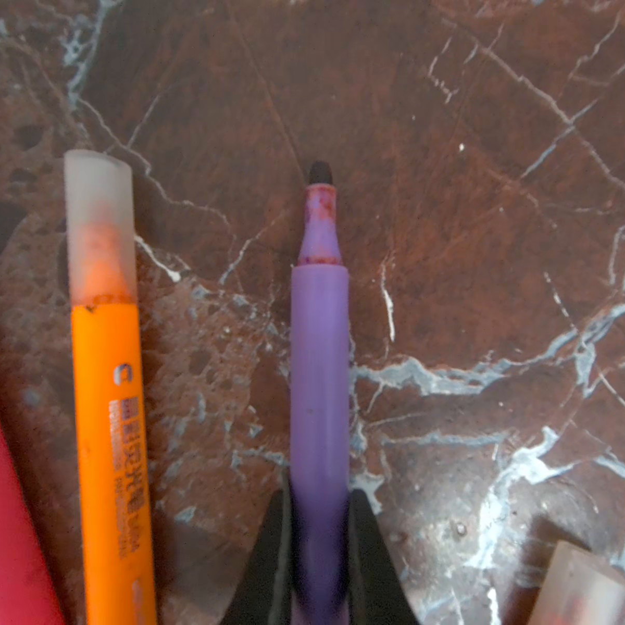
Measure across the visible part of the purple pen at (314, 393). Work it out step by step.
Physical size ≈ 1.4 cm
Edge pixels: (291, 393), (348, 393)
Size in pixels = 348 - 291 = 57 px
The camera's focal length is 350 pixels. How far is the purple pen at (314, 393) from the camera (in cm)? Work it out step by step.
Depth = focal length × physical size / size in pixels = 350 × 1.4 / 57 = 8.6 cm
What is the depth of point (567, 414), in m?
0.099
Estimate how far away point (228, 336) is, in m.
0.099
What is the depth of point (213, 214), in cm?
9.9
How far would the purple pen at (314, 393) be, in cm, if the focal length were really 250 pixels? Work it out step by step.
Depth = focal length × physical size / size in pixels = 250 × 1.4 / 57 = 6.1 cm
